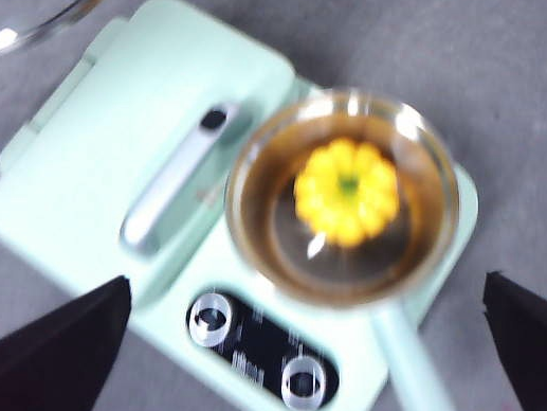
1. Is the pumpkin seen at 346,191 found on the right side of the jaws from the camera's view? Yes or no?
Yes.
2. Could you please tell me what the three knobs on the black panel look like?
There are actually only two knobs on the black panel, and both are round and silvery.
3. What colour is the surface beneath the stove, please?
The surface is grey.
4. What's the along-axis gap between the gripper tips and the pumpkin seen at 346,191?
21.8 centimeters.
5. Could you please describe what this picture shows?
A toy-like pumpkin sits in a round pan with a handle, on top of a pale green toy-style stove with two knobs, all on a grey surface.
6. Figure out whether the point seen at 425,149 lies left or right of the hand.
Right.
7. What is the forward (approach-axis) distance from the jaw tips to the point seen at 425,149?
19.3 centimeters.
